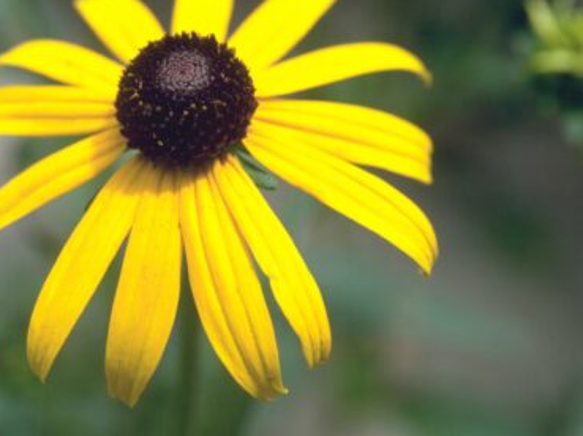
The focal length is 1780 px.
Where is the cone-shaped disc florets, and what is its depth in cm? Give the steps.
Location: (185, 100)
Edges: (122, 131), (247, 70)
Span in the image = sqrt((247 - 122)^2 + (131 - 70)^2) = 139 px
Real span: about 1.7 cm
Distance from the camera = focal length * real span / span in the image = 1780 * 1.7 / 139 = 21.8 cm
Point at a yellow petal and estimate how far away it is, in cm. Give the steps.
Location: (146, 294)
Edges: (125, 402), (168, 174)
Span in the image = sqrt((168 - 125)^2 + (402 - 174)^2) = 232 px
Real span: about 2.7 cm
Distance from the camera = focal length * real span / span in the image = 1780 * 2.7 / 232 = 20.7 cm
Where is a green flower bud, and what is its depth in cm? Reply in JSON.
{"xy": [572, 52], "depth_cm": 26.2}
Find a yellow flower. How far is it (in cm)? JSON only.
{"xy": [198, 171], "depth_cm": 22.2}
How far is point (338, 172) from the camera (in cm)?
22.0
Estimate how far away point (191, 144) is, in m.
0.22
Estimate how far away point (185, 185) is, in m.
0.22
